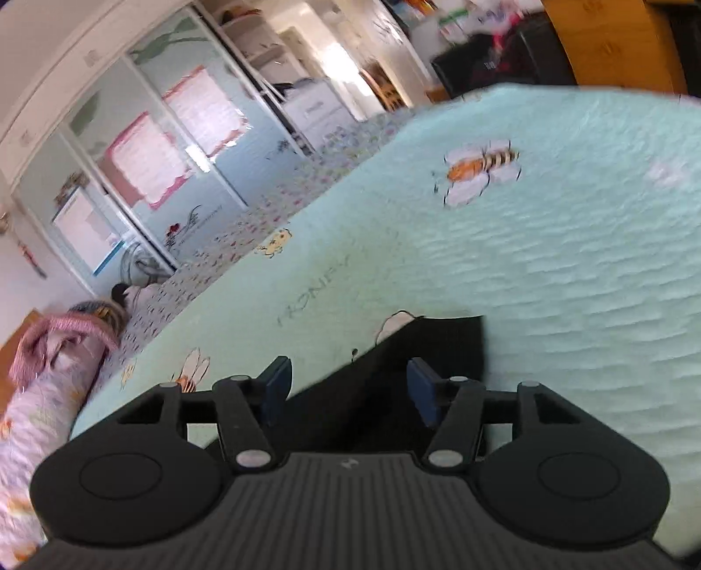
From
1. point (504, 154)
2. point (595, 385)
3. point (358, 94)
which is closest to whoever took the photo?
point (595, 385)

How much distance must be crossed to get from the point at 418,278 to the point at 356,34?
3.283 metres

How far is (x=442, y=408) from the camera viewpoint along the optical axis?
0.293ft

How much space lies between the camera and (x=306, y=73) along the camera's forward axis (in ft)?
7.286

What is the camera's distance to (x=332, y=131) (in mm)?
2091

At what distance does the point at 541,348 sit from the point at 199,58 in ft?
8.140

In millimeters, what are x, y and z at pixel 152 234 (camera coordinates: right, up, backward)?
(-1464, 380, -2052)

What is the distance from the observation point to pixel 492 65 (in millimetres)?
1105

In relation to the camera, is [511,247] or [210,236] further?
[210,236]

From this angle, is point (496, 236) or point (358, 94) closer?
point (496, 236)

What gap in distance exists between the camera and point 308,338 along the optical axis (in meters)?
0.332

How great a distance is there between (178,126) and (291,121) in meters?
0.801

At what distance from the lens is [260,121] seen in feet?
6.508

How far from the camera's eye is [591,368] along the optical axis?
13.9 centimetres

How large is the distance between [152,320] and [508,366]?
3.758 feet

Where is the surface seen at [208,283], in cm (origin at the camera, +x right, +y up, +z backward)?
(-37.8, 0.9, -80.2)

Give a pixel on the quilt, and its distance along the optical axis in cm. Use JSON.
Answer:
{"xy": [569, 263], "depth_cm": 19.7}

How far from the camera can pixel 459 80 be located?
123.2 centimetres
